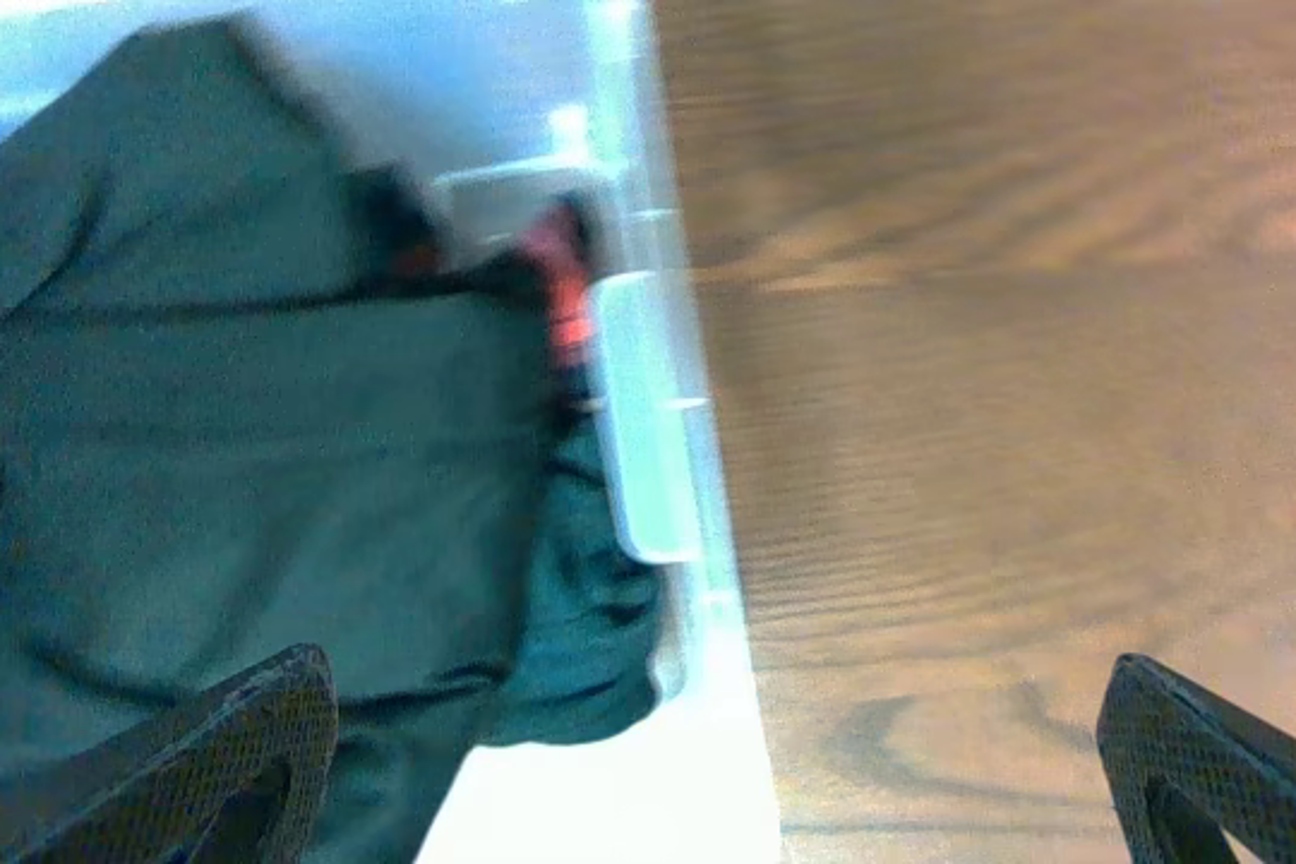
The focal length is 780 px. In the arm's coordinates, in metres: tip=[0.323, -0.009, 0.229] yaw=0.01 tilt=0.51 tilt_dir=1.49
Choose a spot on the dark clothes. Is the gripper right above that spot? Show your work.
Dark clothes: pixel (246, 433)
Spot straight below the gripper: (691, 553)
Error right in the picture ~ -0.132 m
Error up in the picture ~ 0.042 m
Picture right, in the arm's axes = (cos(yaw), sin(yaw)) = (cos(0.01), sin(0.01)) = (1.000, 0.010)
Picture up, in the arm's axes = (-sin(yaw), cos(yaw)) = (-0.010, 1.000)
Move = error right * picture right + error up * picture up = -0.132 * (1.000, 0.010) + 0.042 * (-0.010, 1.000) = (-0.132, 0.041) m
Goal = tip + move = (0.323, -0.009) + (-0.132, 0.041) = (0.191, 0.032) m
Length of the move = sqrt((-0.132)**2 + 0.041**2) = 0.138 m
Lined up (within 0.02 m)? 0.138 >= 0.02, so no
